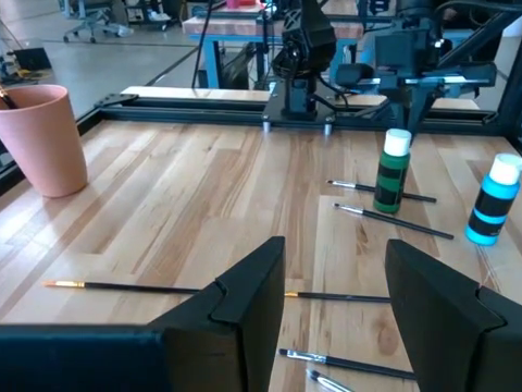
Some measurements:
> From the jaws, how far left or right is the orange cup? Answer in centimetres.
About 31.4 centimeters left.
> If the end effector travels 50 centimeters straight along where it's pointed, does it stop short of the orange cup? Answer yes or no.
No
